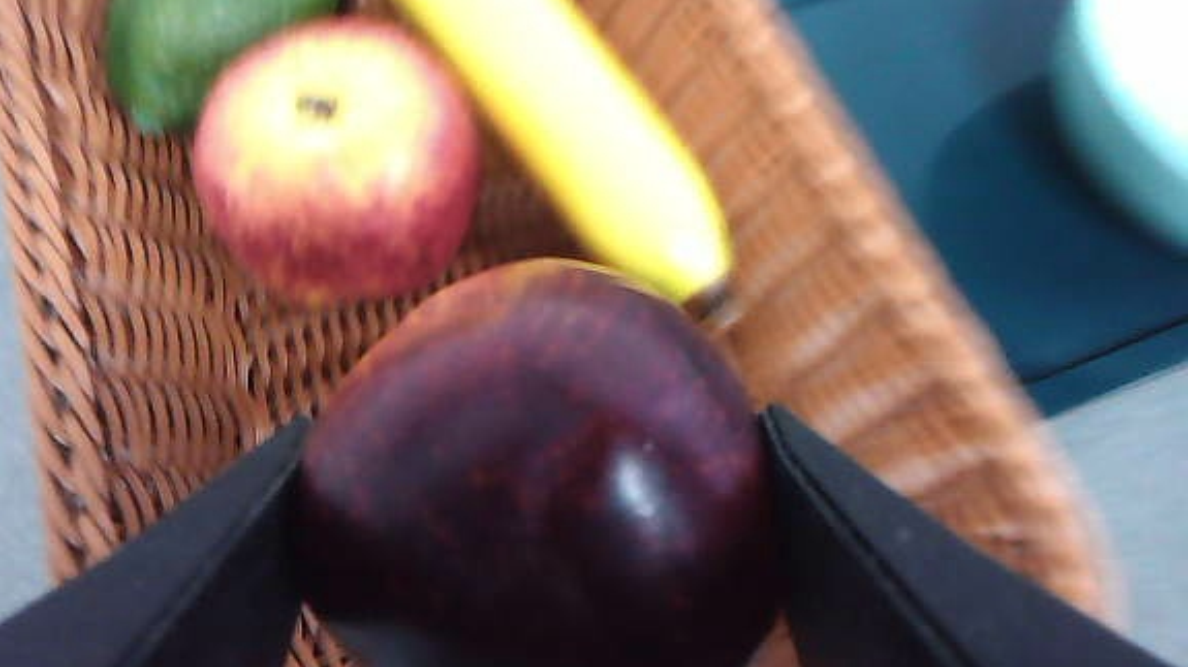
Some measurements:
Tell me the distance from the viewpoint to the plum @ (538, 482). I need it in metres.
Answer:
Looks like 0.087 metres.
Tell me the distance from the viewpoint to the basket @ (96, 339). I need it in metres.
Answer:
Looks like 0.214 metres.
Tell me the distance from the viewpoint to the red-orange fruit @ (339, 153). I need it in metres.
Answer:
Looks like 0.213 metres.
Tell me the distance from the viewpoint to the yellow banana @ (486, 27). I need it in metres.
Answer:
Looks like 0.254 metres.
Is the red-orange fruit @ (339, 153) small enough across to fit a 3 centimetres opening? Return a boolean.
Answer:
False
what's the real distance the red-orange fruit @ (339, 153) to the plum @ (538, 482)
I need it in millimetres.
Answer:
Straight line: 139 millimetres.
